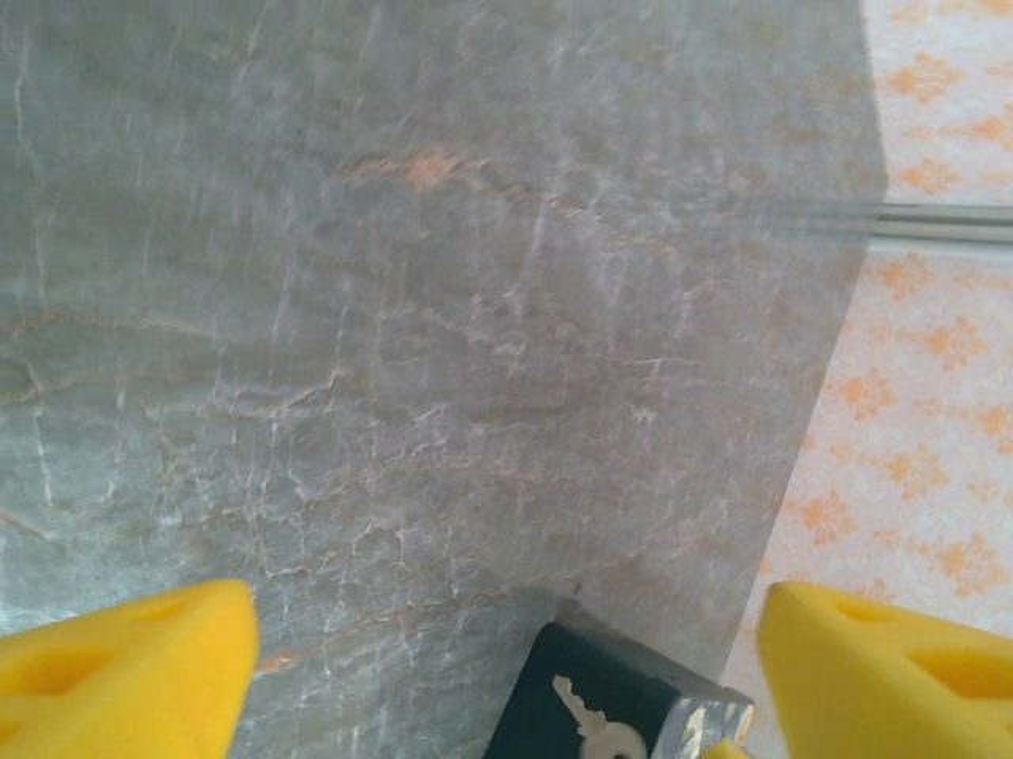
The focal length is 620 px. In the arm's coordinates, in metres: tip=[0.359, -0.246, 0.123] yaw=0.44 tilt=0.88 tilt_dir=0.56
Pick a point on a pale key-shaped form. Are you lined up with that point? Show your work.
Pale key-shaped form: at (594, 720)
Spot straight below the gripper: (183, 423)
Offset right in the picture ≈ 0.131 m
Offset up in the picture ≈ -0.186 m
Picture right, in the arm's axes = (cos(yaw), sin(yaw)) = (cos(0.44), sin(0.44)) = (0.905, 0.426)
Picture up, in the arm's axes = (-sin(yaw), cos(yaw)) = (-0.426, 0.905)
Move = offset right * picture right + offset up * picture up = 0.131 * (0.905, 0.426) + (-0.186) * (-0.426, 0.905) = (0.198, -0.113) m
Target = tip + move = (0.359, -0.246) + (0.198, -0.113) = (0.557, -0.359) m
Distance to move = sqrt(0.198^2 + (-0.113)^2) = 0.228 m
Lined up (within 0.02 m)? 0.228 >= 0.02, so no
